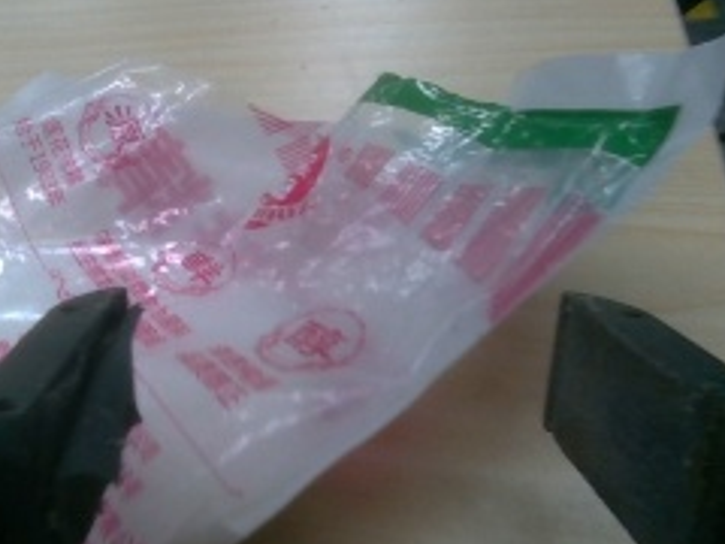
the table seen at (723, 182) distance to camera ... 0.176 m
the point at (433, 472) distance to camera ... 0.137 m
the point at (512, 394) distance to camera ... 0.148 m
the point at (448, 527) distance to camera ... 0.129 m
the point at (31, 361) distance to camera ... 0.073 m
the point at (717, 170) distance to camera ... 0.178 m
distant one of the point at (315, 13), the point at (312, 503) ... the point at (315, 13)
